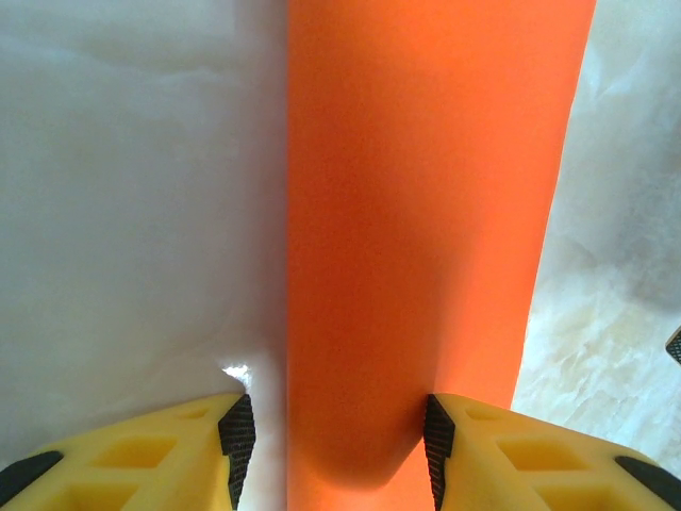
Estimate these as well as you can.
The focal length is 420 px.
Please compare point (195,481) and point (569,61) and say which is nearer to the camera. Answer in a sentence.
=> Out of point (195,481) and point (569,61), closest to the camera is point (195,481).
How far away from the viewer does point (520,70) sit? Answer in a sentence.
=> The z-distance from the camera to point (520,70) is 10.0 cm.
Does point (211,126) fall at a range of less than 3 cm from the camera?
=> no
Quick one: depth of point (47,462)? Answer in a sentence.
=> Looking through the camera, point (47,462) is about 6.1 cm away.
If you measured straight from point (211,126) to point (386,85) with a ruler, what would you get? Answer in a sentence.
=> Taking depth into account, point (211,126) and point (386,85) are 3.6 cm apart.
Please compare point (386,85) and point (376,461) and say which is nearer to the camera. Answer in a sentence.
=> The nearer to the camera, of point (386,85) and point (376,461), is point (386,85).
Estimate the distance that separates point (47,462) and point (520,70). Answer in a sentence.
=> From point (47,462) to point (520,70) it is 12.2 cm.
